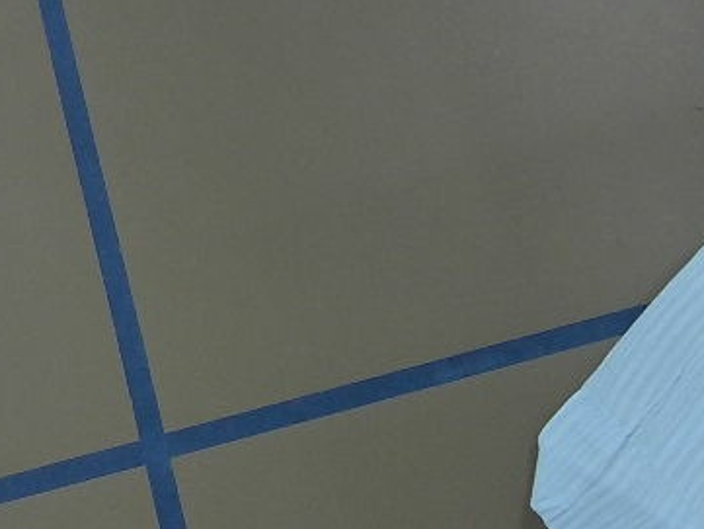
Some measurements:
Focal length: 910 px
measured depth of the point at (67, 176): 38.0 cm
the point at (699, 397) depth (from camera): 36.5 cm
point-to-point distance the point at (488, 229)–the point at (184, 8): 16.4 cm
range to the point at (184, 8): 40.1 cm
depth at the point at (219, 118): 38.9 cm
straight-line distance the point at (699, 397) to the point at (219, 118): 22.8 cm
